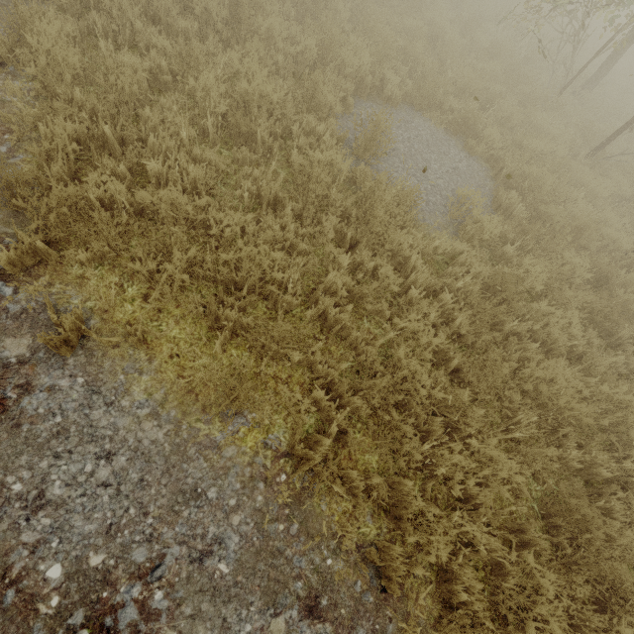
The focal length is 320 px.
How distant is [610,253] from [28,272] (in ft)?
30.0

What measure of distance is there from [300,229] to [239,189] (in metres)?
0.88

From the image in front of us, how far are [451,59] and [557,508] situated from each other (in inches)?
390

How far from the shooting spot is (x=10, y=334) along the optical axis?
248 centimetres

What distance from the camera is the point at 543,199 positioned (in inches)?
234

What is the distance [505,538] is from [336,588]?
1.63 m

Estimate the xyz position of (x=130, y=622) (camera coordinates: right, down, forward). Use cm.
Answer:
(-118, 193, 201)

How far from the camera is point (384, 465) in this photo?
9.98 feet

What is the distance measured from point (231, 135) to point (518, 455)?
5.31 m

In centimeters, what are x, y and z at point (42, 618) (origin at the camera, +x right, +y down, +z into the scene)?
(-164, 180, 189)

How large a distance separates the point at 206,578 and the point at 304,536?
0.75 metres

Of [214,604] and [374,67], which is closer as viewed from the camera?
[214,604]

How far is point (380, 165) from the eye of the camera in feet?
17.7

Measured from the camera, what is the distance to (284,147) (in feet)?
15.5

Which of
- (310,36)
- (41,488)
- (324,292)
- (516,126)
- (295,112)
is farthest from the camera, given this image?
(516,126)

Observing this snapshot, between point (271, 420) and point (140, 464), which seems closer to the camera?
point (140, 464)

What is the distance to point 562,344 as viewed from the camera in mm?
4270

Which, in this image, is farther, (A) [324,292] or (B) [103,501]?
(A) [324,292]

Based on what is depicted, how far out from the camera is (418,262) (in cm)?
412

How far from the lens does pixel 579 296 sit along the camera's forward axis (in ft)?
15.4

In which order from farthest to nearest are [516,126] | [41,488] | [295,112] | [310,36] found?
[516,126], [310,36], [295,112], [41,488]

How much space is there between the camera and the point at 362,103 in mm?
6191

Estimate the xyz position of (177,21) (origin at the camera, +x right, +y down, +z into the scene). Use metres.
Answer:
(-2.05, -4.35, 4.66)
